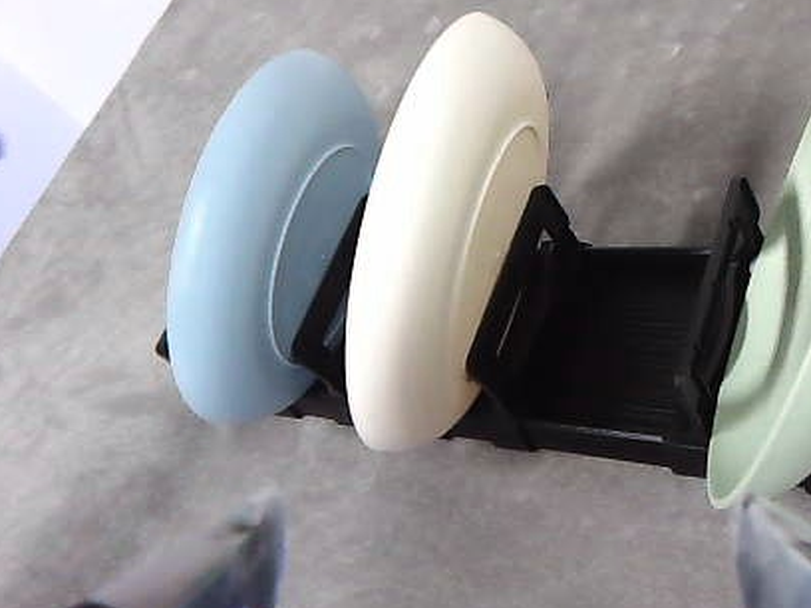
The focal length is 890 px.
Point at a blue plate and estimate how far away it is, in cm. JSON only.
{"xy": [283, 171], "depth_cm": 40.4}
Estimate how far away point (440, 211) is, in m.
0.317
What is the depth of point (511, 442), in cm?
44.8
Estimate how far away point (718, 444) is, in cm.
37.1
